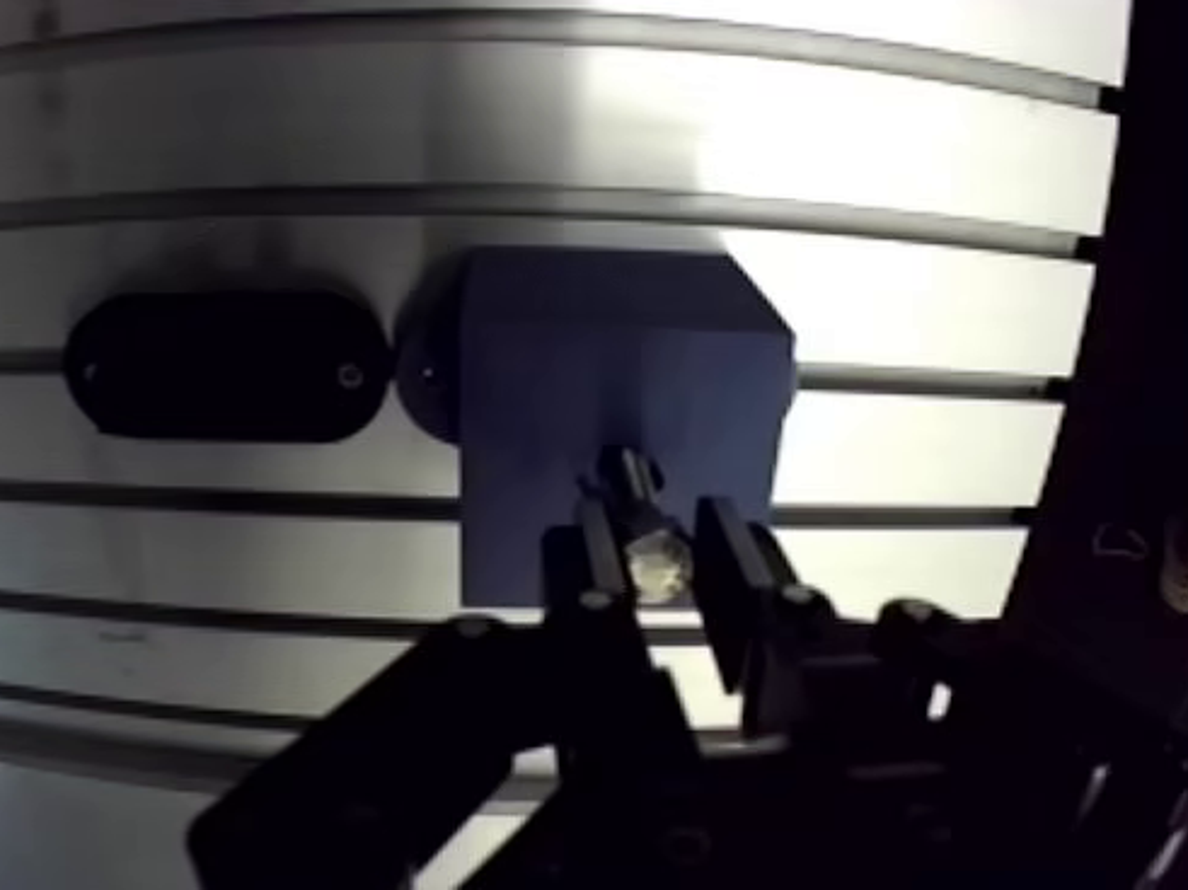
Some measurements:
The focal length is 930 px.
**Question:** Exceeds 0.7 in in width: the black fixture near 226,368? True or false?
**Answer:** true

**Question:** Does the black fixture near 226,368 or the blue block near 620,405 sit farther from the camera? Answer in a sentence.
**Answer:** Of the black fixture near 226,368 and the blue block near 620,405, the one with the larger depth is the black fixture.

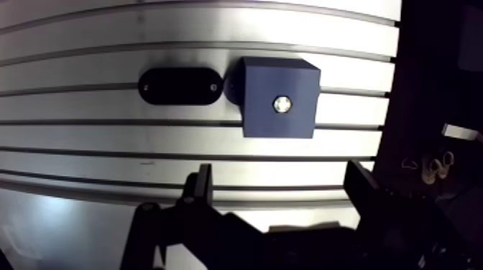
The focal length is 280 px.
**Question:** Exceeds 1 in in width: the black oval holder near 180,86? True or false?
**Answer:** true

**Question:** Does the slotted aluminium table near 86,140 or the blue cube block near 262,82 sit farther from the camera? Answer in a sentence.
**Answer:** Of the slotted aluminium table near 86,140 and the blue cube block near 262,82, the one with the larger depth is the slotted aluminium table.

